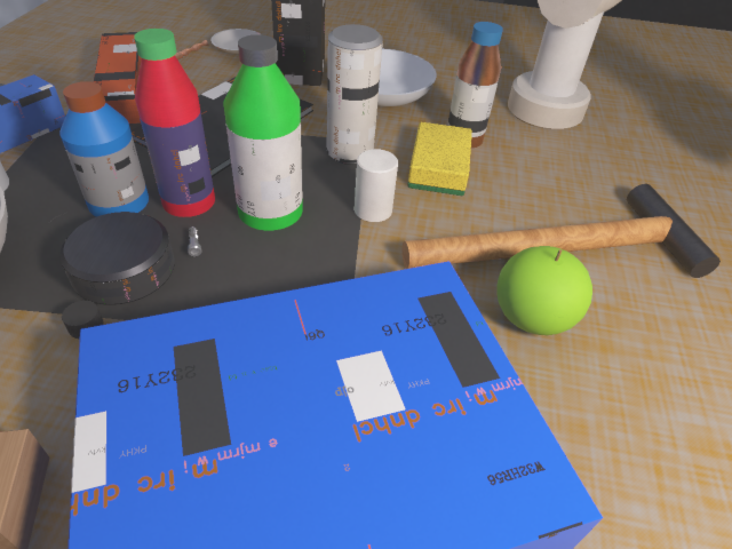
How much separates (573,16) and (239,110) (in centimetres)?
38.9

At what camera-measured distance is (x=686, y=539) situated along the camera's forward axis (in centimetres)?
34.2

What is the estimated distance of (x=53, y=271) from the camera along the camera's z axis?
46.5 cm

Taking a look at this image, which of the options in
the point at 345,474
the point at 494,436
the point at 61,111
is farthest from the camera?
the point at 61,111

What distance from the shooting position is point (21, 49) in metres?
0.754

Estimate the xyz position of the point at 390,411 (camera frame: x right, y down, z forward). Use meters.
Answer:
(0.015, 0.081, 0.325)

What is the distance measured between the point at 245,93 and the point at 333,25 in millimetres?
513

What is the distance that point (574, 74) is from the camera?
65.3 cm

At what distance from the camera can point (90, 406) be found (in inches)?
12.37

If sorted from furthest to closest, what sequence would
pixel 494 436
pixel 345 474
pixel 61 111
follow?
pixel 61 111 > pixel 494 436 > pixel 345 474

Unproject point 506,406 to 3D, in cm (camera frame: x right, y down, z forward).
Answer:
(8.5, 8.0, 33.3)

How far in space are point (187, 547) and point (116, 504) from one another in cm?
4.5

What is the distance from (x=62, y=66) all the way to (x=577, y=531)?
0.795 metres

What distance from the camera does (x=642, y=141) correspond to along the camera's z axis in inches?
26.68

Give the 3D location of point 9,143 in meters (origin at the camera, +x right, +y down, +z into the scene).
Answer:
(-0.386, -0.142, 0.582)

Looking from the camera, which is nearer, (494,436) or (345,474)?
(345,474)

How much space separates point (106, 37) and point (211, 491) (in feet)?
2.150

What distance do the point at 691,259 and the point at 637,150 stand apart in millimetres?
213

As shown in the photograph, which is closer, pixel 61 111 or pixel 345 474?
pixel 345 474

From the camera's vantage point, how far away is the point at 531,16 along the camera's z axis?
953mm

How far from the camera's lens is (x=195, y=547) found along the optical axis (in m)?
0.265

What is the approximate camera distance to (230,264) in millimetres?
484
